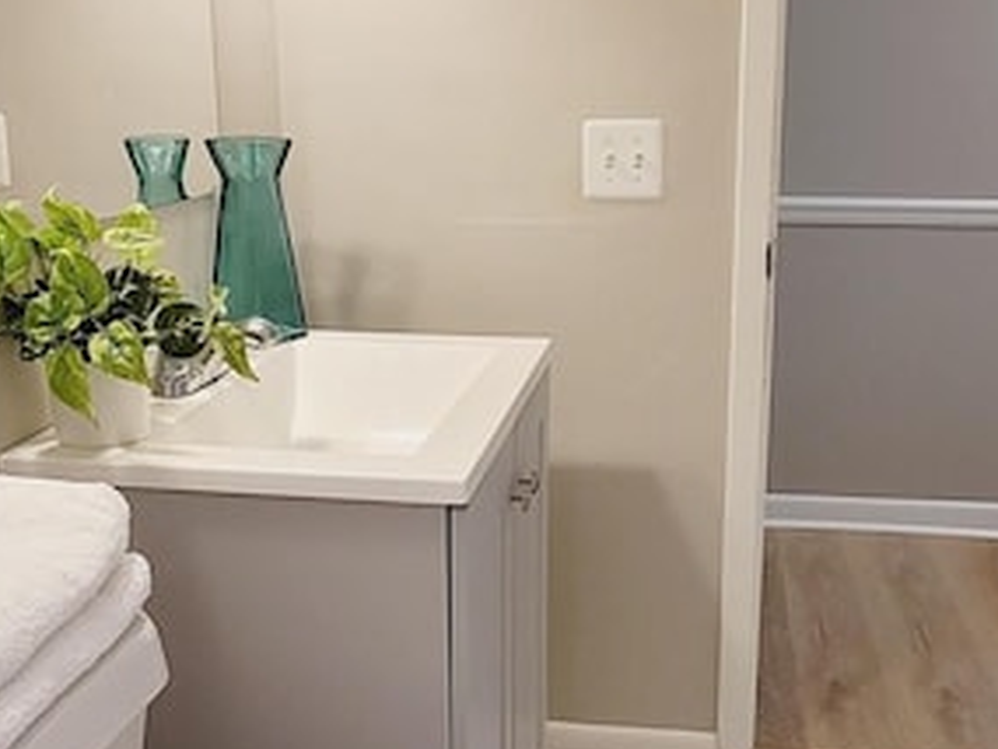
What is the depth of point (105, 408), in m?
1.27
